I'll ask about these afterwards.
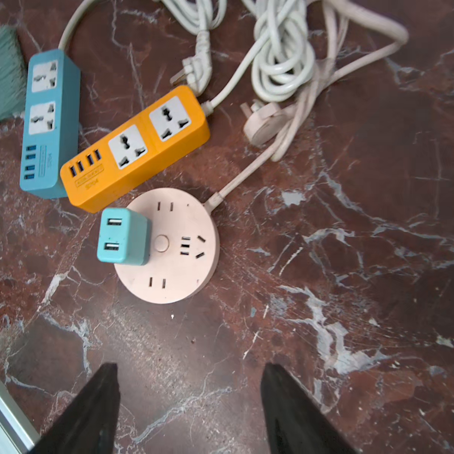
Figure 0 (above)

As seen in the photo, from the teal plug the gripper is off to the right.
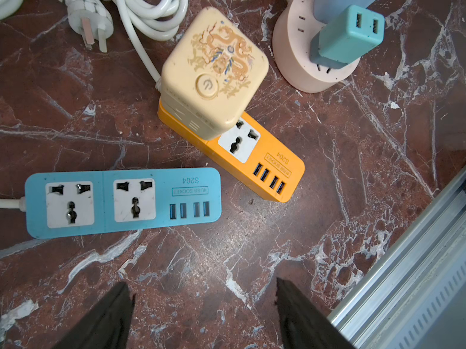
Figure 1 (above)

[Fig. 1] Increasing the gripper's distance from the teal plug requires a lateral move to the left.
